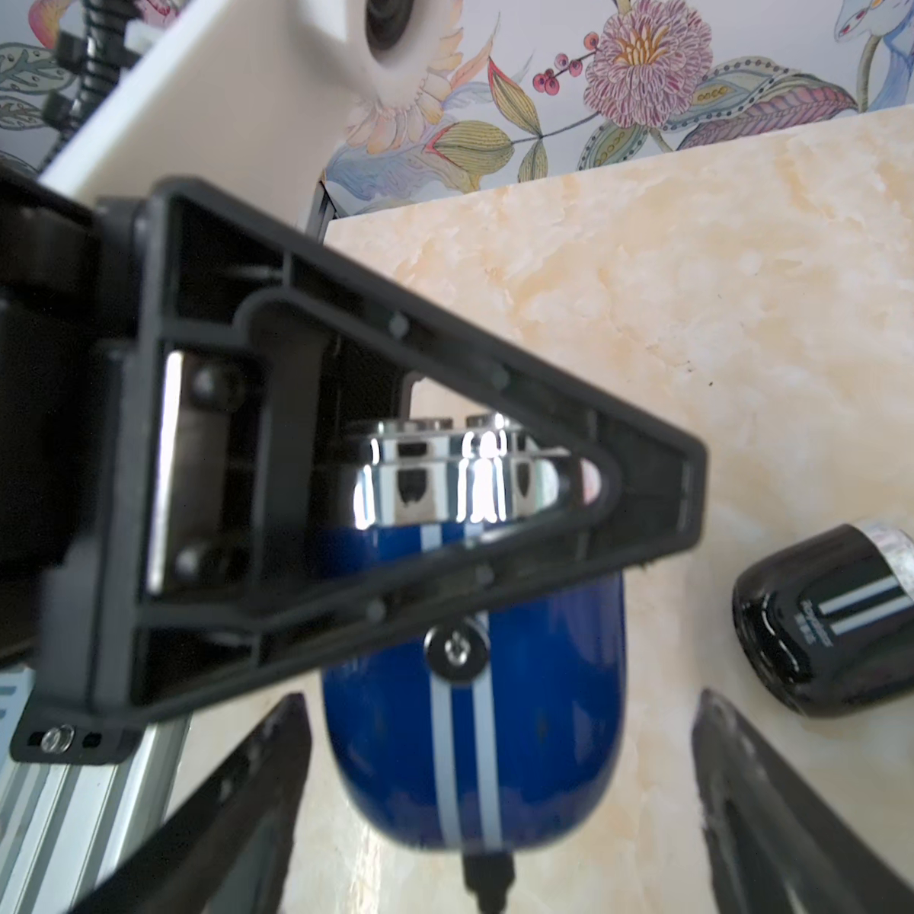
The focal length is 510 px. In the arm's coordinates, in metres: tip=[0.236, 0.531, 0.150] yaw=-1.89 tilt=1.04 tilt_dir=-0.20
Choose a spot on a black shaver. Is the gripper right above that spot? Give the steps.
Black shaver: at (854, 626)
Spot straight below the gripper: (569, 759)
Offset right in the picture ≈ 0.104 m
Offset up in the picture ≈ 0.035 m
Picture right, in the arm's axes = (cos(yaw), sin(yaw)) = (cos(-1.89), sin(-1.89)) = (-0.314, -0.949)
Picture up, in the arm's axes = (-sin(yaw), cos(yaw)) = (0.949, -0.314)
Move = offset right × picture right + offset up × picture up = 0.104 × (-0.314, -0.949) + 0.035 × (0.949, -0.314) = (0.001, -0.110) m
Target = tip + move = (0.236, 0.531) + (0.001, -0.110) = (0.237, 0.421) m
Length of the move = √(0.001² + (-0.110)²) = 0.110 m
Lined up (within 0.02 m)? 0.110 ≥ 0.02, so no
